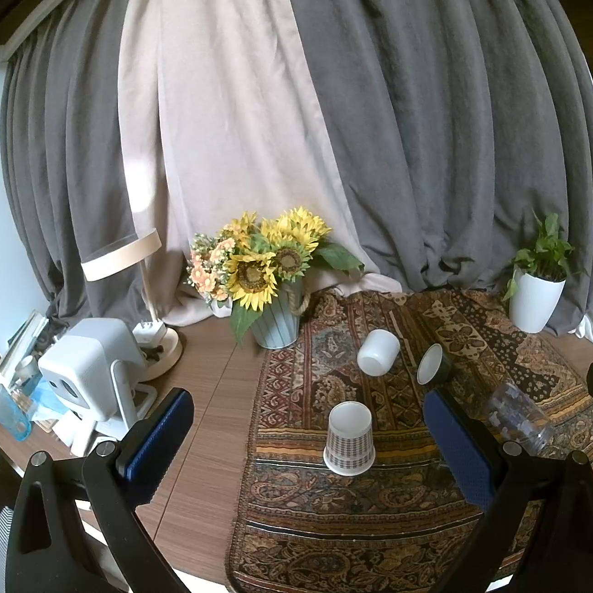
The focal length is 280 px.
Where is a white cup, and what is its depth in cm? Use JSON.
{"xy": [381, 346], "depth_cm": 46.8}
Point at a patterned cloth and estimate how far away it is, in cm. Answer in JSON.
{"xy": [388, 527], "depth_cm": 25.3}
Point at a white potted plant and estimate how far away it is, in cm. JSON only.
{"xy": [535, 285], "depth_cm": 44.6}
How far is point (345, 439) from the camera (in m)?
0.294
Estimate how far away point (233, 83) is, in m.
0.419
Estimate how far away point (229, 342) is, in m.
0.627
